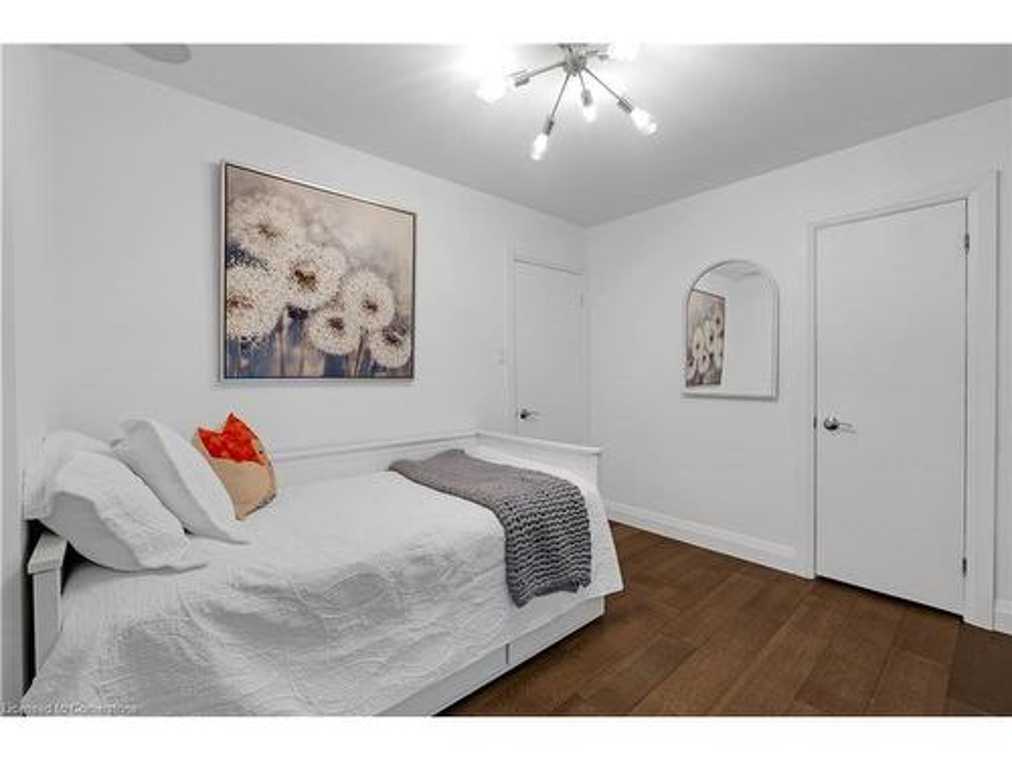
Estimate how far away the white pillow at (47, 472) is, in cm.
107.9
